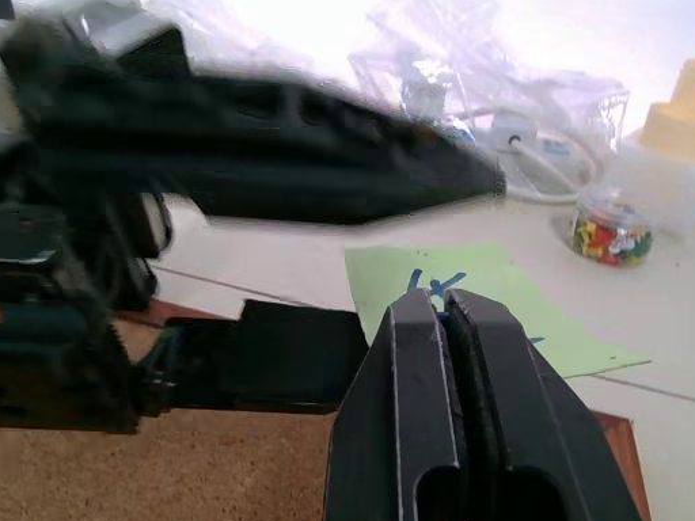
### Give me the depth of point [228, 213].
10.2 centimetres

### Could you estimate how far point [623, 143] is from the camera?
41.7 centimetres

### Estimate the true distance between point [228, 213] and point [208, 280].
22.0 centimetres

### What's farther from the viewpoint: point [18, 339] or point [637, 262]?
point [637, 262]

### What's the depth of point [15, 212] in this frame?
9.4 centimetres

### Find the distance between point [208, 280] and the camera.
31.4 centimetres

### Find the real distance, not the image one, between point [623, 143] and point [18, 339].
44.0 centimetres

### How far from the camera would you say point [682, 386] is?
27.3 centimetres

